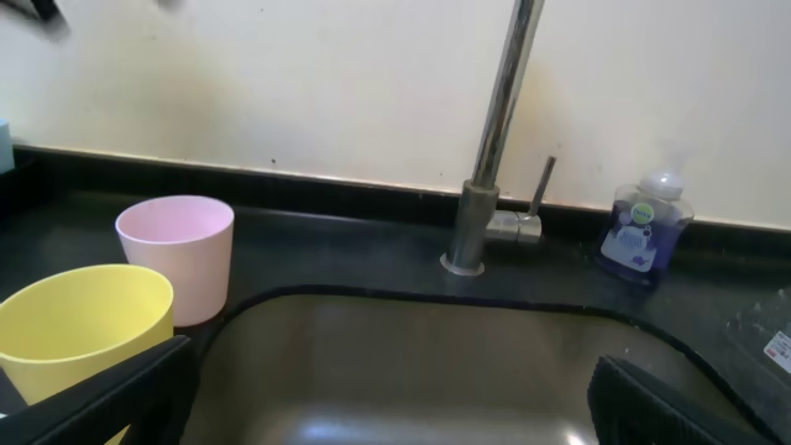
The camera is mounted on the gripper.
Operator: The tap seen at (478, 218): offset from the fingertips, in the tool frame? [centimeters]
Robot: Right: 7.7 cm; down: 10.2 cm; forward: 27.9 cm.
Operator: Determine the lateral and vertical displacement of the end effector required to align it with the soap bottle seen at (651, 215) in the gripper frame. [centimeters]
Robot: Right: 26.5 cm; down: 11.4 cm.
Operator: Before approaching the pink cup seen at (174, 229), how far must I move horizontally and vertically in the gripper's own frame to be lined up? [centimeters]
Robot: Left: 17.6 cm; down: 7.6 cm.
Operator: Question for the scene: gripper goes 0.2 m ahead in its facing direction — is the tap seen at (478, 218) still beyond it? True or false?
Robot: True.
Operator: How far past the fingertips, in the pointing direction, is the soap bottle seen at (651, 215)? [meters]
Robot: 0.313 m.
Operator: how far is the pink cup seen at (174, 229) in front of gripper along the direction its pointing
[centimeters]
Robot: 20.6 cm.
